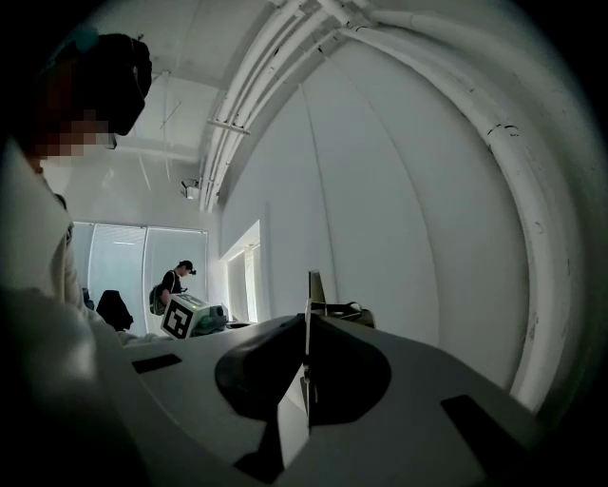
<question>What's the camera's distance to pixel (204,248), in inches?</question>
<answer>approx. 98.7 in</answer>
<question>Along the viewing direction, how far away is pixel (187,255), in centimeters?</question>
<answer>approx. 231.0 cm</answer>
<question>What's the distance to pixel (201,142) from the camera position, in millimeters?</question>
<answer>approx. 2074 mm</answer>
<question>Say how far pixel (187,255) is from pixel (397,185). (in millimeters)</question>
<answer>approx. 3242 mm</answer>
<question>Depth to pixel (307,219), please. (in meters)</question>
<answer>approx. 0.653 m</answer>
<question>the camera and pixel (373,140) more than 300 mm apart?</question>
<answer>yep</answer>
